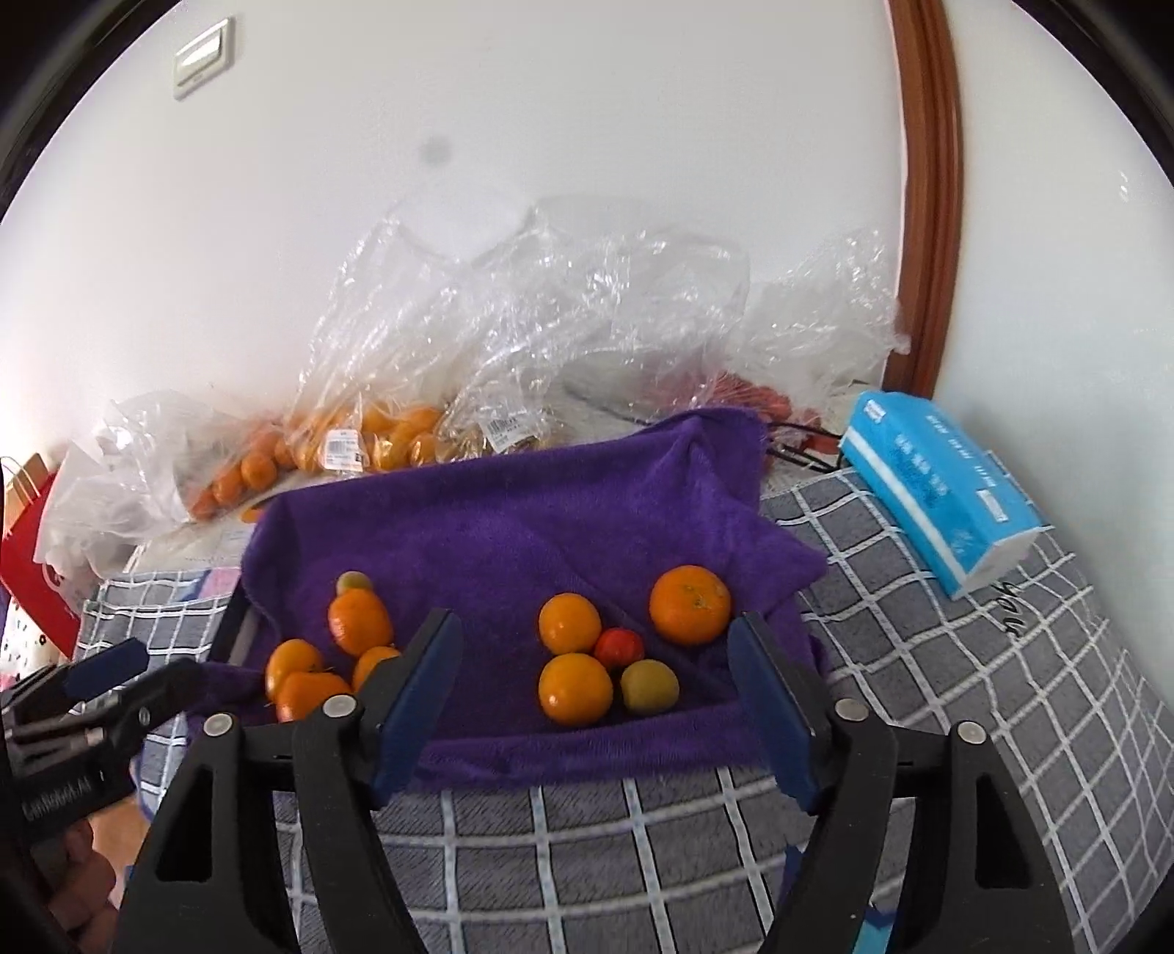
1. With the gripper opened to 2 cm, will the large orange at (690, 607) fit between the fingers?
No
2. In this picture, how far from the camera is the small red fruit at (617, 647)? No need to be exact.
In camera coordinates, the small red fruit at (617, 647) has a depth of 21 cm.
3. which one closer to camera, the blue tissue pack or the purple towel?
Looking at the blue tissue pack and the purple towel, the camera sits closer to the blue tissue pack.
